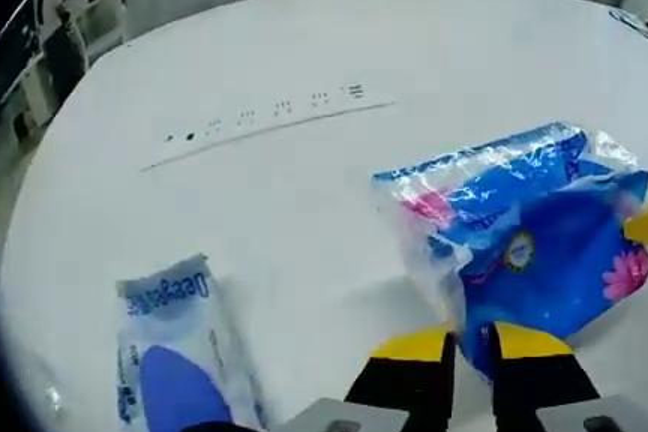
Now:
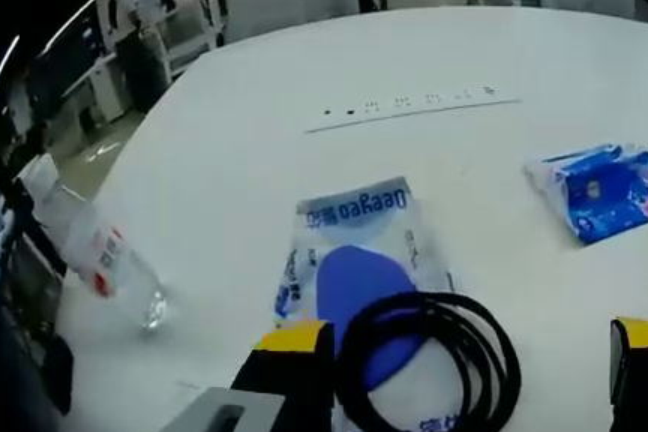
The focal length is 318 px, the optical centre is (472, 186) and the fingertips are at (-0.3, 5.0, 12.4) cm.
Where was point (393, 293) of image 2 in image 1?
[198, 422]
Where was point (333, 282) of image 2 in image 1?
[154, 391]
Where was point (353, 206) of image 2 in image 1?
[157, 293]
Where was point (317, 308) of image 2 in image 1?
[146, 420]
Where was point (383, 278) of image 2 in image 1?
[196, 391]
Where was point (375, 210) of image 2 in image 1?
[179, 299]
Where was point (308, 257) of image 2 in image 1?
[131, 355]
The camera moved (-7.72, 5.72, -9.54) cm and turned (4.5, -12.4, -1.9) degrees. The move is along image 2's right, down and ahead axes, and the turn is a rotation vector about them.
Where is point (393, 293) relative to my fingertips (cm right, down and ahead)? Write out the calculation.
Same point in image 1: (198, 422)
Lens distortion: too large to triangulate
Depth: about 20.7 cm
Right of the camera: about -5.5 cm
Down from the camera: about 7.4 cm
Offset = (right, down, depth) - fingertips = (-5.5, 7.4, 20.7) - (-0.3, 5.0, 12.4) = (-5.2, 2.4, 8.3) cm
Is that point where the fingertips would close? no
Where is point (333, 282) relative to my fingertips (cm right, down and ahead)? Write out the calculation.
Same point in image 1: (154, 391)
Lens distortion: too large to triangulate
Depth: about 20.7 cm
Right of the camera: about -10.0 cm
Down from the camera: about 7.0 cm
Offset = (right, down, depth) - fingertips = (-10.0, 7.0, 20.7) - (-0.3, 5.0, 12.4) = (-9.7, 2.0, 8.3) cm
Is that point where the fingertips would close? no
